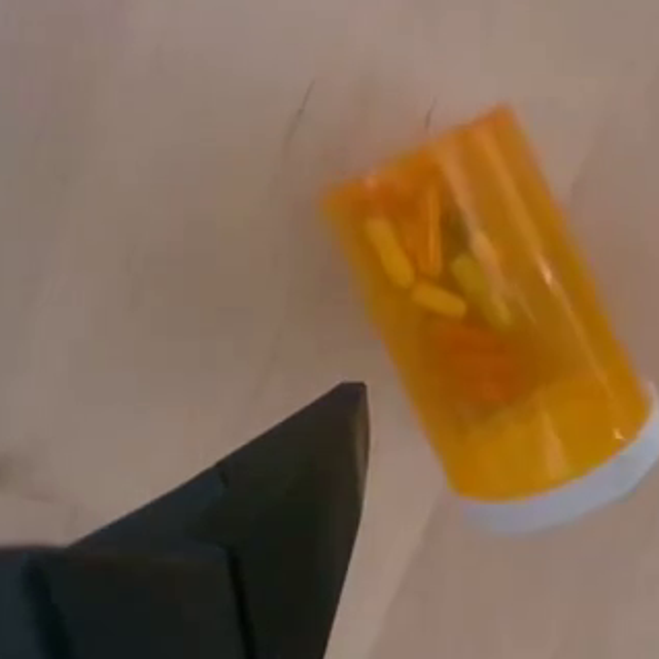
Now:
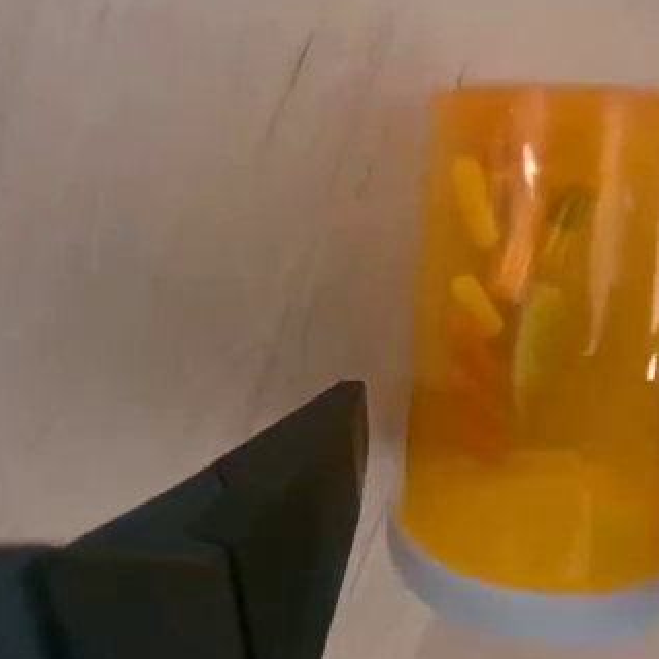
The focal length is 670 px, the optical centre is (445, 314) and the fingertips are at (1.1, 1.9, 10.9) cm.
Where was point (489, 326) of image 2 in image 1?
[456, 310]
